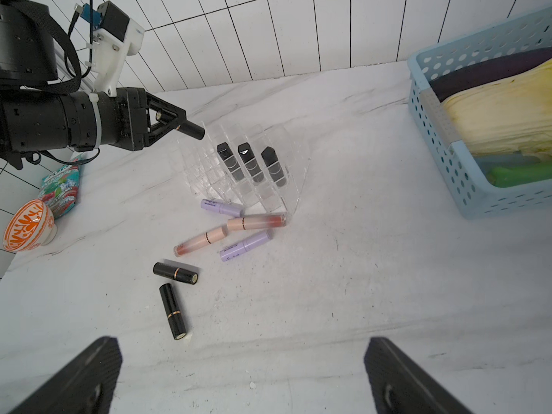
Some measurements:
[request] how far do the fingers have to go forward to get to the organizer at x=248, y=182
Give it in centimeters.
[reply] 35.2
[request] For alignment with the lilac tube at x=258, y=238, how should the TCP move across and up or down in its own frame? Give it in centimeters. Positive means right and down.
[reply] (2.3, 12.9)
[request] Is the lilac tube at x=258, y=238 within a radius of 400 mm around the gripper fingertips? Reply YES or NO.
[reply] YES
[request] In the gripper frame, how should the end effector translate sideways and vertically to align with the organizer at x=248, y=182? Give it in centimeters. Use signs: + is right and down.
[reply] (0.9, 8.0)
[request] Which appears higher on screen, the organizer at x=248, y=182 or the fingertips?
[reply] the organizer at x=248, y=182
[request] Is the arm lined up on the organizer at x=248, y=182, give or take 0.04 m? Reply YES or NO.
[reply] NO
